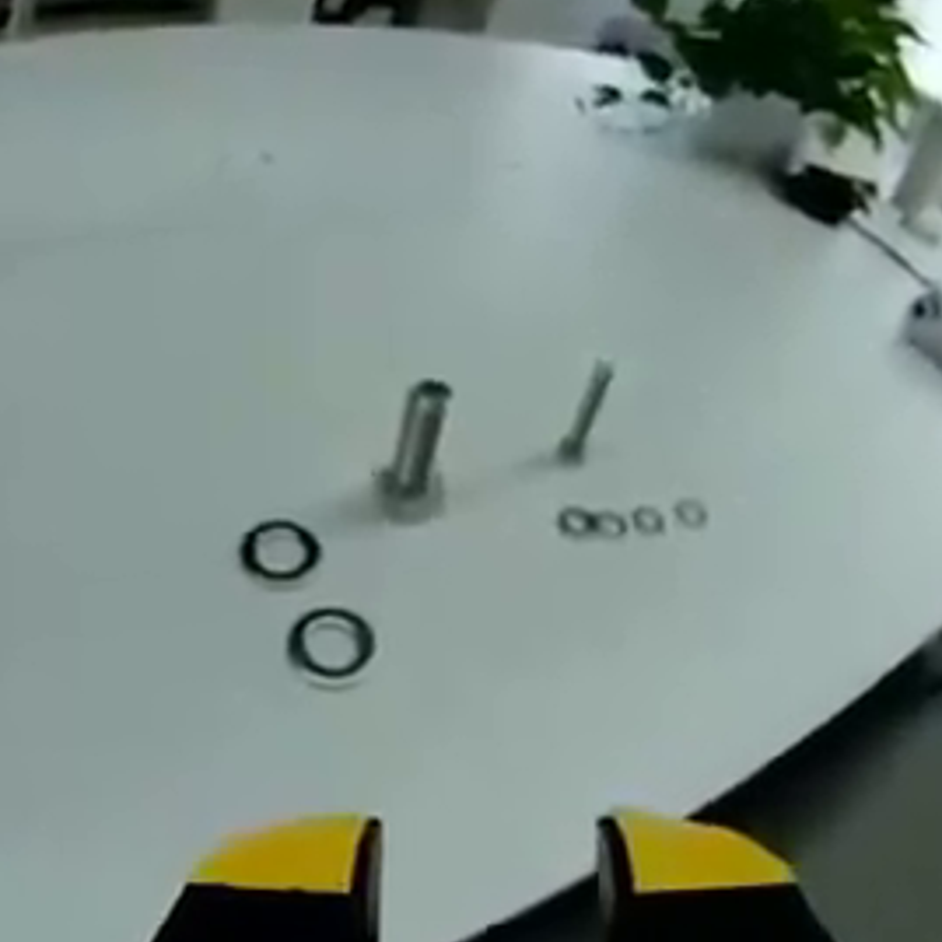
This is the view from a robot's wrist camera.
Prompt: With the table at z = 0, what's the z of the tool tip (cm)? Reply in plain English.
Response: I'd estimate 13.6 centimeters.

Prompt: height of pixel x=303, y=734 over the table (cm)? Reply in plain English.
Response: It's 0.0 centimeters up.

